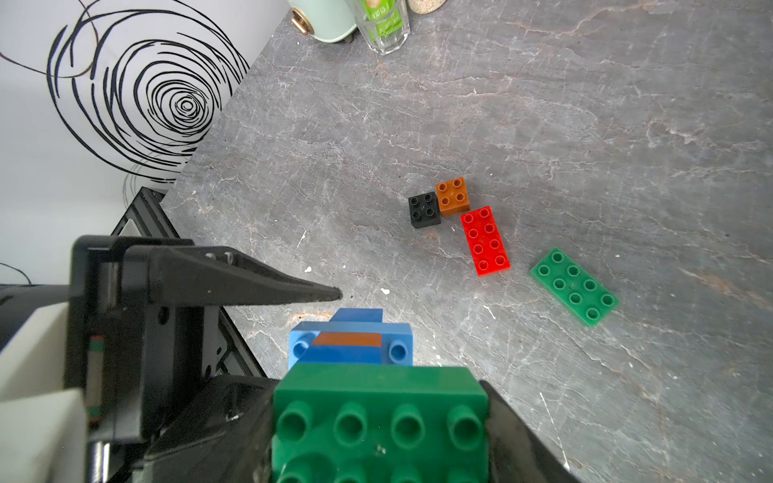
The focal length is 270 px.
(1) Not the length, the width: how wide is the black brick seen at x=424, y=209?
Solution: around 1.3 inches
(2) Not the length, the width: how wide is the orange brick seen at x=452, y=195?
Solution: around 1.3 inches
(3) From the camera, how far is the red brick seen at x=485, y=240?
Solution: around 10.9 inches
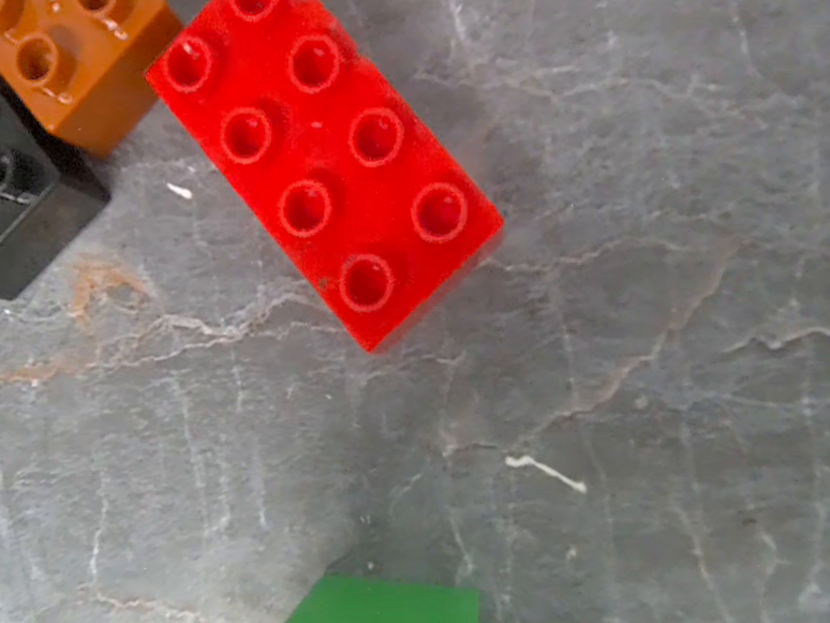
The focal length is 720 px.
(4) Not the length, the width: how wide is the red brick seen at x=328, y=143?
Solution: around 1.2 inches
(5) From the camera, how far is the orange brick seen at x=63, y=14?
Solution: around 5.3 inches
